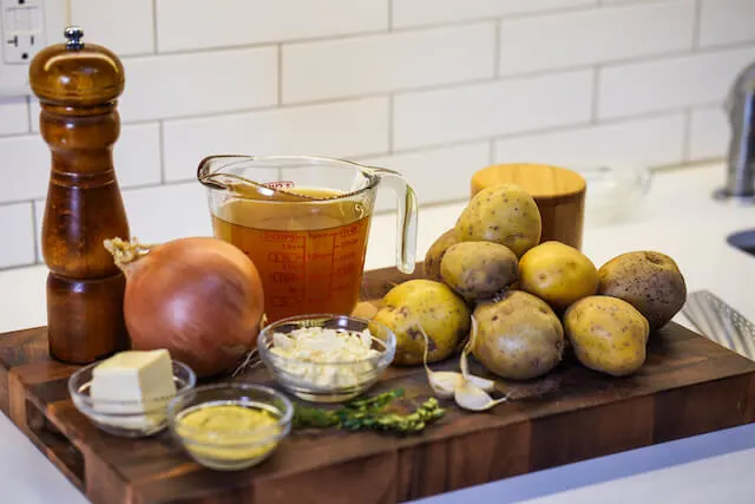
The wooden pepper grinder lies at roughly 1.23 meters from the camera.
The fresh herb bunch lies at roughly 1.19 meters from the camera.
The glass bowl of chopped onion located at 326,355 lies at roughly 1.21 meters from the camera.
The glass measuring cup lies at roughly 1.28 meters from the camera.
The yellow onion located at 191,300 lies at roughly 1.21 meters from the camera.
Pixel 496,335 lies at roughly 1.24 meters from the camera.
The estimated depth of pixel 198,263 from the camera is 1.22 meters.
